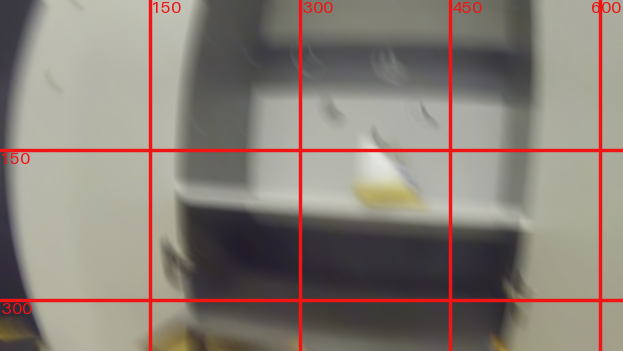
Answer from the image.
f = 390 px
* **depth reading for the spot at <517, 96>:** 55.3cm
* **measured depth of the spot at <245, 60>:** 69.9cm
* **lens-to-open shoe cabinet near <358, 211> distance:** 43.5cm
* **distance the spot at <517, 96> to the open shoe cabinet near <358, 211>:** 36.5cm
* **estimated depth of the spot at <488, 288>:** 60.9cm
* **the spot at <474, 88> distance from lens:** 64.5cm
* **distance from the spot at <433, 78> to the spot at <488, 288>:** 45.7cm
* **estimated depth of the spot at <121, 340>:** 37.9cm
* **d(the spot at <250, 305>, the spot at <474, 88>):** 57.6cm
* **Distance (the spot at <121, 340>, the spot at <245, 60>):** 57.0cm
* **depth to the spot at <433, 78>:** 66.8cm
